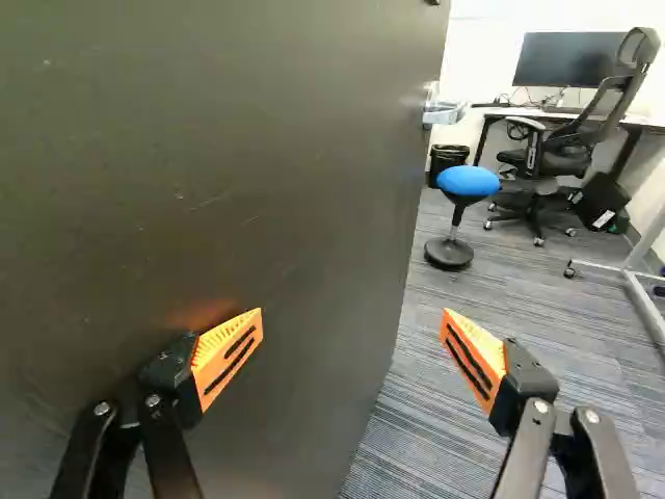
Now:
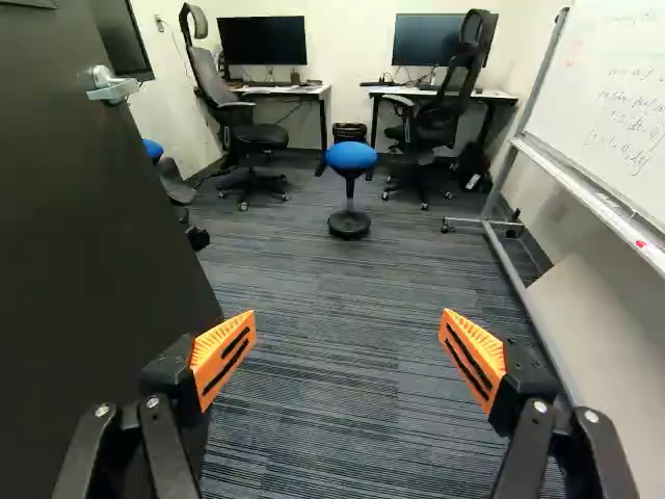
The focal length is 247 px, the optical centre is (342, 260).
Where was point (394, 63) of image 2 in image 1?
[515, 84]
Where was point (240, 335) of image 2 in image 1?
on the gripper
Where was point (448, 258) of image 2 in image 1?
[576, 311]
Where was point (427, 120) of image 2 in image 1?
[558, 145]
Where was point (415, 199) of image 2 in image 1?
[526, 232]
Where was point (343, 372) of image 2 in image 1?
[446, 431]
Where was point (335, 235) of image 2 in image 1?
[430, 263]
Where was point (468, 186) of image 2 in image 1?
[596, 224]
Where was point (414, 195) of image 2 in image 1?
[524, 228]
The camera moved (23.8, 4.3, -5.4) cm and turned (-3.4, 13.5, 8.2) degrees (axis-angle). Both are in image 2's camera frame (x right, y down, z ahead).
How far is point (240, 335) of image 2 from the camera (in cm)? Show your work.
Match in image 1: it moves with the camera, so can't triangulate
Depth by eye ≈ 16.9 cm
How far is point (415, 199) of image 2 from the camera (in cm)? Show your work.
Match in image 1: (526, 232)
Lens distortion: small
Without the rotation = (526, 232) rotated by (3.4, -13.5, -8.2) degrees = (443, 202)
Disparity in x = 443 − 415 = 28 px
Pixels from centre = 443 − 342 = 101 px
Depth = (focal length × move right − pixels from centre × move ahead) / disparity = (247 × 23.8 − 101 × (-5.4)) / 28 = (5878.6 − (-545.4)) / 28 = 6424 / 28 = 229.4 cm
